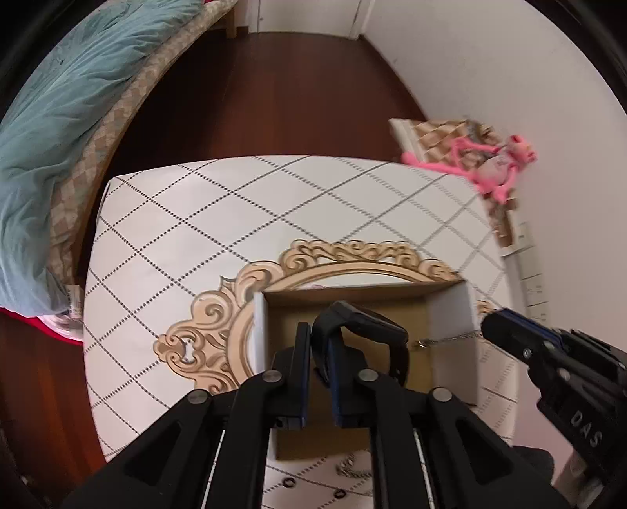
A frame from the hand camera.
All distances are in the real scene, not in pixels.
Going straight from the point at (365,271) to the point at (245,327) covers 133 mm.
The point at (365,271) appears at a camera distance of 248 mm.
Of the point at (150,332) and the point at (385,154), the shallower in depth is the point at (150,332).
